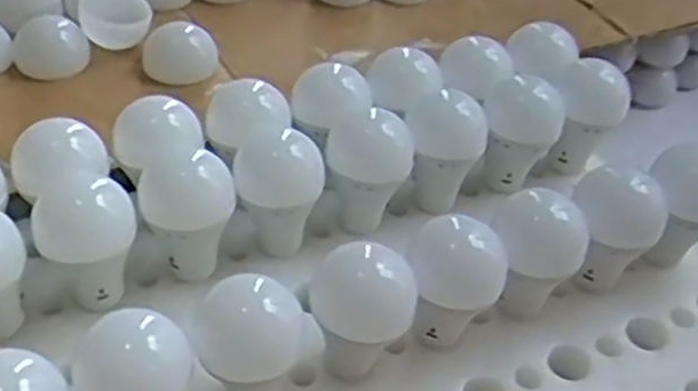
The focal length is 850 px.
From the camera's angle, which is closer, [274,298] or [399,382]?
[274,298]

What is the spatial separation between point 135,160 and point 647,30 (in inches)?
23.74

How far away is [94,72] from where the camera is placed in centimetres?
75.7

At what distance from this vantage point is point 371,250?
1.744 feet

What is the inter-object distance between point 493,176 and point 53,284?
14.27 inches

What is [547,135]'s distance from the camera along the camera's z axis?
0.687 m

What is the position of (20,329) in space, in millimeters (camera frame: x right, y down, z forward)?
(-225, 92, 575)

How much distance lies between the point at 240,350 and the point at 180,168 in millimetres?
145

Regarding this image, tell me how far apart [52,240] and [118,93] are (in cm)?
23.2

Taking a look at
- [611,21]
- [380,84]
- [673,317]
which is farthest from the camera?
[611,21]

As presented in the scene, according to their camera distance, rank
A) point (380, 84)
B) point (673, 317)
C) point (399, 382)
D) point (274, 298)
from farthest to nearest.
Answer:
point (380, 84), point (673, 317), point (399, 382), point (274, 298)

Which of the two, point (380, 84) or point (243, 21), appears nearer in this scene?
point (380, 84)

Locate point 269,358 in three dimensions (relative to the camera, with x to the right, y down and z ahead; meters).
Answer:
(-0.046, 0.095, 0.492)

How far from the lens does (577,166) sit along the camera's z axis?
754 mm

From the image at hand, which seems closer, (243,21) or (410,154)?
(410,154)

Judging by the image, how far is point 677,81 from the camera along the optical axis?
1005 mm

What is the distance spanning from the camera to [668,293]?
66.0 cm

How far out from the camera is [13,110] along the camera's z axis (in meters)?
0.722

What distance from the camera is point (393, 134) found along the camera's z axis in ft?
2.079

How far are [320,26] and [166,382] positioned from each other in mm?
473

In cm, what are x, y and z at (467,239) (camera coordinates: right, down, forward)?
(7.7, 2.9, 55.1)

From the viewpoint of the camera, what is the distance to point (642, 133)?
0.959 m

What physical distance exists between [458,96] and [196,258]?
0.238 meters
